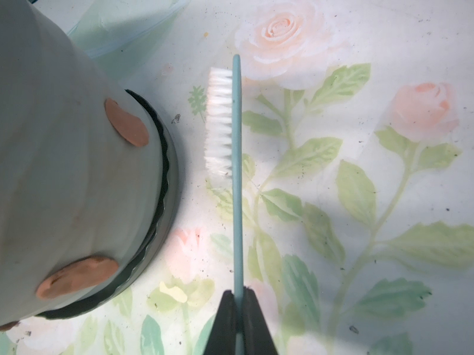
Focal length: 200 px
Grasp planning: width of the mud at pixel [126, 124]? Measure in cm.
1.7
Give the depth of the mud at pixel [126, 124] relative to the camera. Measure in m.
0.140
